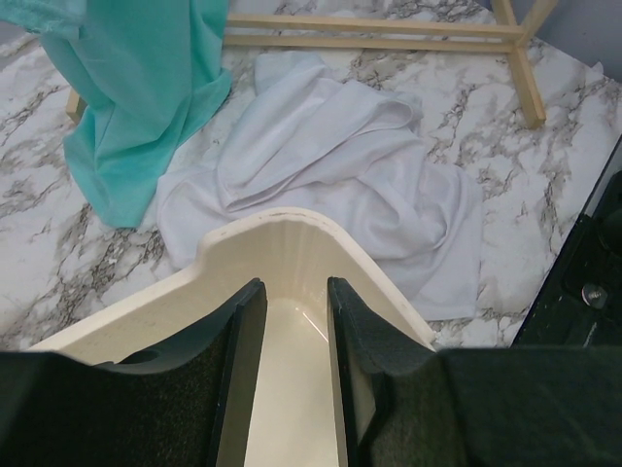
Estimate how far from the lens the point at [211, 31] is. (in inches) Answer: 19.3 inches or so.
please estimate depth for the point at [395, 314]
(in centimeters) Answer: About 22.2 centimeters.
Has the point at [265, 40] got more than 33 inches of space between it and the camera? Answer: No.
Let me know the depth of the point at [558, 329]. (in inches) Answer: It's about 16.5 inches away.
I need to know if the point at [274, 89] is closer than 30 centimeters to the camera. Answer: No.
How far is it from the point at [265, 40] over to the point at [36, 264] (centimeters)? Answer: My estimate is 39.6 centimeters.
